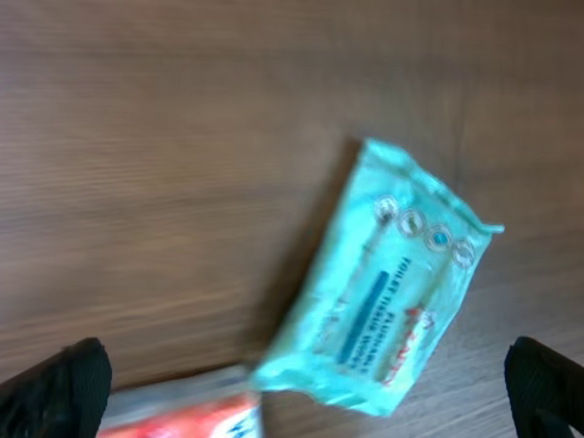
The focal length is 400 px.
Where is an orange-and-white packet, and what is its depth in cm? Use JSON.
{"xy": [202, 406], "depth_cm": 16.2}
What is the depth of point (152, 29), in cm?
15.4
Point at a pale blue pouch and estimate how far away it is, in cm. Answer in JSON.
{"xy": [406, 236], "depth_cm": 18.6}
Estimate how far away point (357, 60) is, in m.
0.189
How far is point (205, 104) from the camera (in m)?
0.167
